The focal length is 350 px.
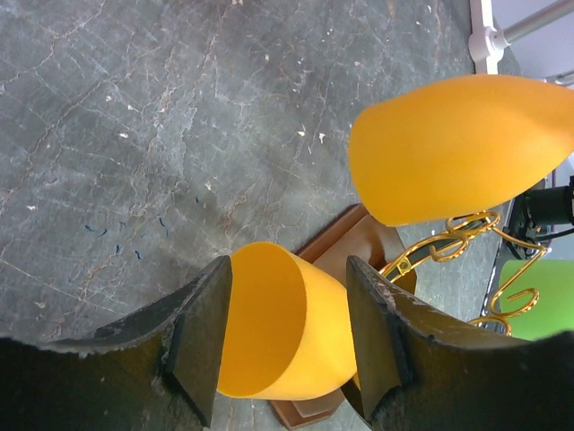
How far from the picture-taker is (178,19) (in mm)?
274

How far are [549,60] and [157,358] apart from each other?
0.898m

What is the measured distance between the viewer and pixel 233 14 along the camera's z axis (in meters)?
0.304

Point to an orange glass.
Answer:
(287, 331)

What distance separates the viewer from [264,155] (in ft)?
1.011

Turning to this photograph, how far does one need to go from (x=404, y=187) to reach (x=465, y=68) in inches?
18.08

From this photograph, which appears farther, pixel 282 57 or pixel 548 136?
pixel 282 57

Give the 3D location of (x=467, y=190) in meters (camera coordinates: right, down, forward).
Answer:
(0.093, -0.013, 0.186)

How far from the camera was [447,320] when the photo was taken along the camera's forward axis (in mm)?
80

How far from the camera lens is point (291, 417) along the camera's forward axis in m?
0.288

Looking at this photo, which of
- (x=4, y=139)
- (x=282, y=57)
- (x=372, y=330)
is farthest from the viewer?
(x=282, y=57)

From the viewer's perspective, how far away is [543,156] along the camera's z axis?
0.571 ft

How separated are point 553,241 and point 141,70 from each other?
74.2 cm

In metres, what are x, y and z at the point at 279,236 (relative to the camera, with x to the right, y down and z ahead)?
(-0.012, 0.019, 0.308)

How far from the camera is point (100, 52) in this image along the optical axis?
238mm

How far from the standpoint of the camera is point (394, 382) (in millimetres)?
78

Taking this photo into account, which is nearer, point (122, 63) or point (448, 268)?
point (122, 63)

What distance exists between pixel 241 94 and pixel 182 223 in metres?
0.123
